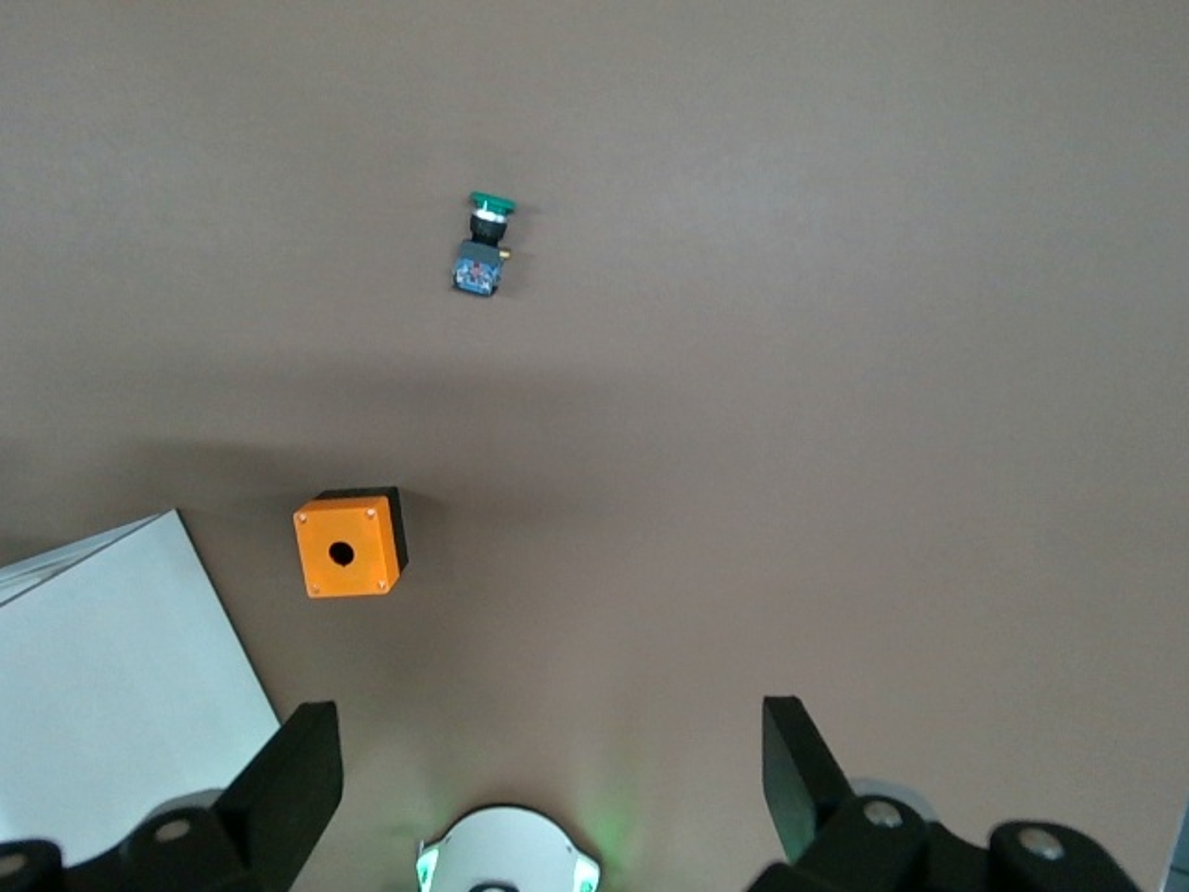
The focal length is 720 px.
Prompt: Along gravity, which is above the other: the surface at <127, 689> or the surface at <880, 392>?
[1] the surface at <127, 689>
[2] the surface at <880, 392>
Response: 1

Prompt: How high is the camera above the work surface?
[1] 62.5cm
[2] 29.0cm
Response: 1

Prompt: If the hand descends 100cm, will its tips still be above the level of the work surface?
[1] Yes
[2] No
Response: 2

